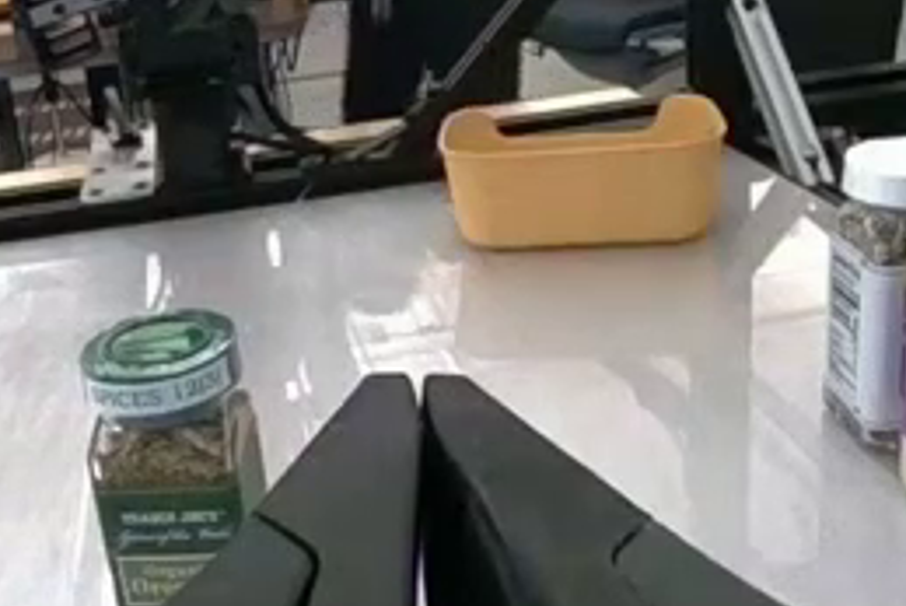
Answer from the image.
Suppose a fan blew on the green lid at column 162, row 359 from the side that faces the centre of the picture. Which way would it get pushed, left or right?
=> left
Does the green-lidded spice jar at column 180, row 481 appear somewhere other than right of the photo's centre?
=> yes
